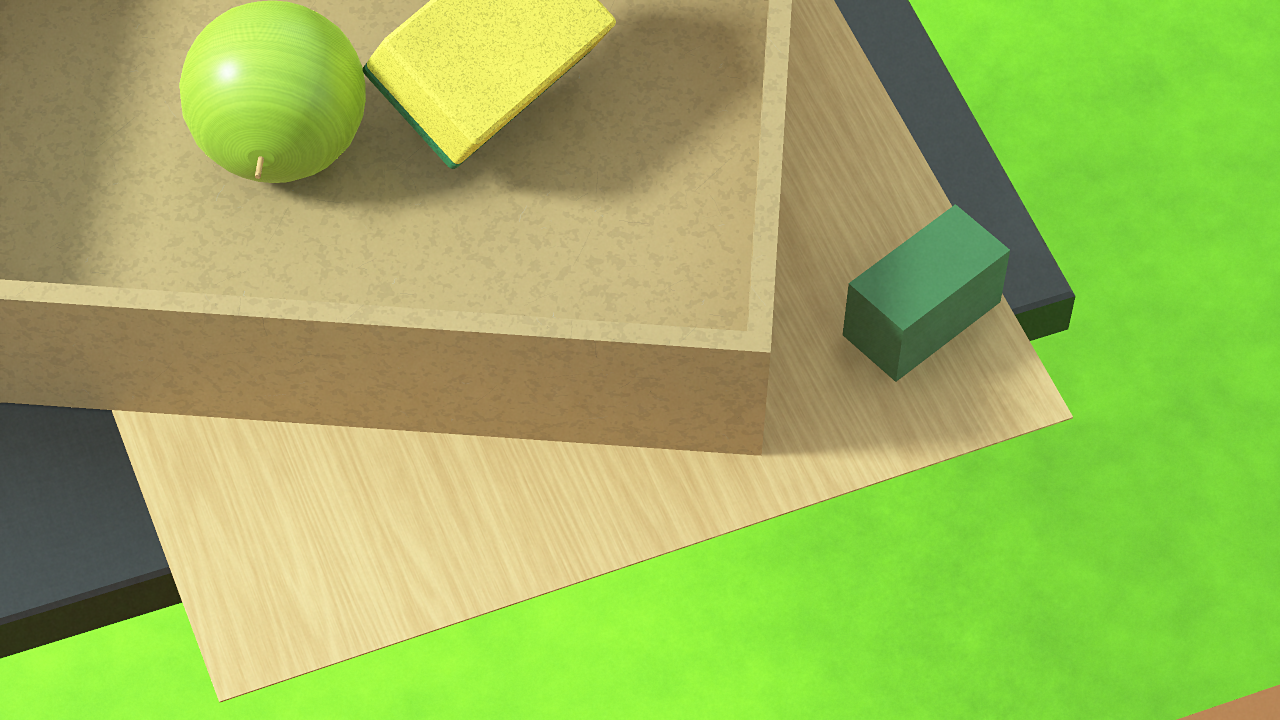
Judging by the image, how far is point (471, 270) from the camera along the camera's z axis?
1.387m

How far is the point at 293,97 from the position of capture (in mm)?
1354

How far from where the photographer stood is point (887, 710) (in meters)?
2.335

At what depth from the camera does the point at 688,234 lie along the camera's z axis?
1.400m

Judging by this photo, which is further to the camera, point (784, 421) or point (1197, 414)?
point (1197, 414)

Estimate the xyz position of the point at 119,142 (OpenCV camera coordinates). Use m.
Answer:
(-0.232, -0.097, 1.424)

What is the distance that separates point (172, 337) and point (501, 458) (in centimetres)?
14.6

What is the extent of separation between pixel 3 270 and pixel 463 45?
0.728 feet

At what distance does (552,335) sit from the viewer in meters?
1.279

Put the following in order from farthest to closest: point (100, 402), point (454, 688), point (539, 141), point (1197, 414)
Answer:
1. point (1197, 414)
2. point (454, 688)
3. point (539, 141)
4. point (100, 402)

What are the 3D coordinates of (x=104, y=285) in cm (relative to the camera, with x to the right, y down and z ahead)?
(-23.1, -3.2, 137.9)

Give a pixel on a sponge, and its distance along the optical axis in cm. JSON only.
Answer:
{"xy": [480, 64], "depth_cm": 137.2}

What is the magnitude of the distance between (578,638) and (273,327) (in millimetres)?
1105

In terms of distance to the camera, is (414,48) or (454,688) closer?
(414,48)

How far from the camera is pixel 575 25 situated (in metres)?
1.393

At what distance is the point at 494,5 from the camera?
1.382 m

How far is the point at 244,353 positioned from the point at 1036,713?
1.156 m

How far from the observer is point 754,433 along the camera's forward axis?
1325 mm
